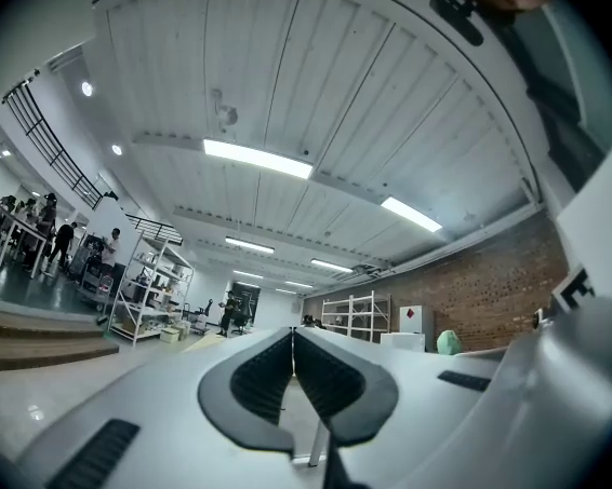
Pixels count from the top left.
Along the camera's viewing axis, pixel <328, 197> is 8.7 ft out.
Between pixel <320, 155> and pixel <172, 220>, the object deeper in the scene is pixel <172, 220>.
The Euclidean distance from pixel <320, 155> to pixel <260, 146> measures 2.6 ft.
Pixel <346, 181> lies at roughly 7.5 ft from the camera.
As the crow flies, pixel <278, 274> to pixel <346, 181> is 15.2 ft.
